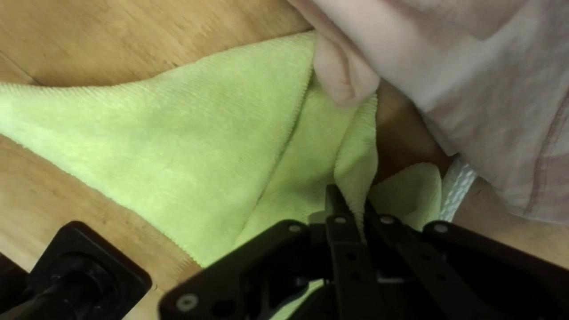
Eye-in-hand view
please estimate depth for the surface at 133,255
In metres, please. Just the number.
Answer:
0.239
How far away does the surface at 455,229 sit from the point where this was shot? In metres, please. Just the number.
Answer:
0.119
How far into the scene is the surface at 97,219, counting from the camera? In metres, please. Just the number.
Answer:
0.232
